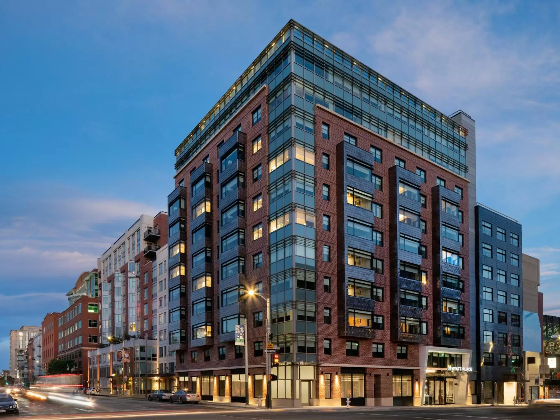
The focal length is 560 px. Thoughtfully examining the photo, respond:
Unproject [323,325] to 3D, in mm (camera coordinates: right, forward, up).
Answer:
(4742, 60938, -12624)

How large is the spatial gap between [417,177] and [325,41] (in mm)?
22572

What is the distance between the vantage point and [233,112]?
7798 cm

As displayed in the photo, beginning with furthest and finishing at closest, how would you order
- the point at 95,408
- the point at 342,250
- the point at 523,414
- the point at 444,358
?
the point at 444,358 > the point at 342,250 > the point at 95,408 > the point at 523,414

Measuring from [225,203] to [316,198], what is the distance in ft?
52.6

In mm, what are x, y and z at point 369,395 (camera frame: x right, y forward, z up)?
(10344, 64243, -21450)

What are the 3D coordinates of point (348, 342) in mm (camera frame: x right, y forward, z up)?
(7864, 63447, -15090)

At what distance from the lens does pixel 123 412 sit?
44.1 metres

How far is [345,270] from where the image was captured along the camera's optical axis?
63043mm

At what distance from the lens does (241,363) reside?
224 feet

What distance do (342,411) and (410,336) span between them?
23386 millimetres

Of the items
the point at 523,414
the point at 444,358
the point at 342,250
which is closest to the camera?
the point at 523,414

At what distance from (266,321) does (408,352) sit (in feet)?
81.1

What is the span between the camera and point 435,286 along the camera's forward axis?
252ft

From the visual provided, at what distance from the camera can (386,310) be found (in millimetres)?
68847

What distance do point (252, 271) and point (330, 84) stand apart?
24.9 m

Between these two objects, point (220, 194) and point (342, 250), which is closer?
point (342, 250)

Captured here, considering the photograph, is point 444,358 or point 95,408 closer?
point 95,408

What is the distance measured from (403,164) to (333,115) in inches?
597

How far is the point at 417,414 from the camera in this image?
43895 millimetres

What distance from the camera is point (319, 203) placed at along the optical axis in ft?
209

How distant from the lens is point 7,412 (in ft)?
146

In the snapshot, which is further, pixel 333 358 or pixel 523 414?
pixel 333 358
